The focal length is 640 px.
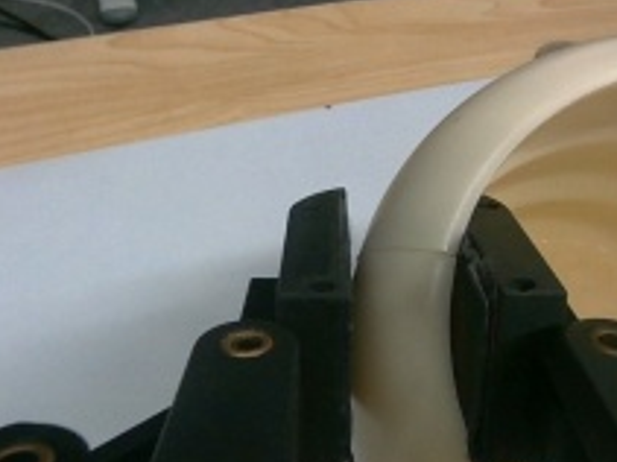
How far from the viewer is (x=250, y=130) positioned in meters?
0.268

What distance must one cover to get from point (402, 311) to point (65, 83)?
10.58 inches

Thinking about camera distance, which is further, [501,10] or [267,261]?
[501,10]

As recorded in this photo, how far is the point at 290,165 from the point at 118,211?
0.069m

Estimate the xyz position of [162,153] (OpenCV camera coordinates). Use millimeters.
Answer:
(-59, -31, 258)

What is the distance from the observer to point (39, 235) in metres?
0.232

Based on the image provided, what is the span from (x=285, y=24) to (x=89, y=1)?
45.05 inches

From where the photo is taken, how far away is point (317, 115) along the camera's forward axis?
27.6cm

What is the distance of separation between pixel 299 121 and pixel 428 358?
201 millimetres

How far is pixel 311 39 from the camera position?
0.337 meters

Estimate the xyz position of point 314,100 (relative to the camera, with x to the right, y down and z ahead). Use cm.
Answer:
(0.3, -6.3, 30.9)

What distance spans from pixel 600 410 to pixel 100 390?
0.560 feet

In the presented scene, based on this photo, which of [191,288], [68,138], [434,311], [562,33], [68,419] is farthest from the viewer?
[562,33]

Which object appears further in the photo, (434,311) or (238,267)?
(238,267)

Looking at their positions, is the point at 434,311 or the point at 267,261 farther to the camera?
the point at 267,261

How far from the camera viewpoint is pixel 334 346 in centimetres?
7.8

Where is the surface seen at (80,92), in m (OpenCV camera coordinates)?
(-0.108, -0.066, 0.304)

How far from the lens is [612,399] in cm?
6.1

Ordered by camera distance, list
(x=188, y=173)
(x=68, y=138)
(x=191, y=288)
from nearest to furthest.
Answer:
(x=191, y=288)
(x=188, y=173)
(x=68, y=138)

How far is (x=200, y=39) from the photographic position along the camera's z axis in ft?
1.089

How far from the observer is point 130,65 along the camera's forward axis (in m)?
0.317

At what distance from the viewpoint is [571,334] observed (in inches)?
2.83

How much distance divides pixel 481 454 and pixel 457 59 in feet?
0.946
